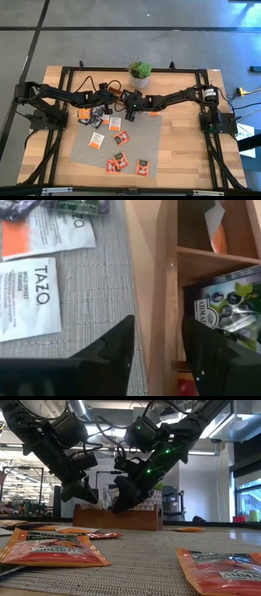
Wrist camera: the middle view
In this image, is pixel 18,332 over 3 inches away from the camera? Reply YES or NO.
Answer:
YES.
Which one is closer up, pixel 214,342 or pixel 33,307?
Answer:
The closer one is pixel 214,342.
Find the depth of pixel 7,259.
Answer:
Depth: 6.4 inches.
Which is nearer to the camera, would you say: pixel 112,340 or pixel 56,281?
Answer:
Pixel 112,340 sits closer.
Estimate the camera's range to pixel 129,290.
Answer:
The depth is 6.2 inches.
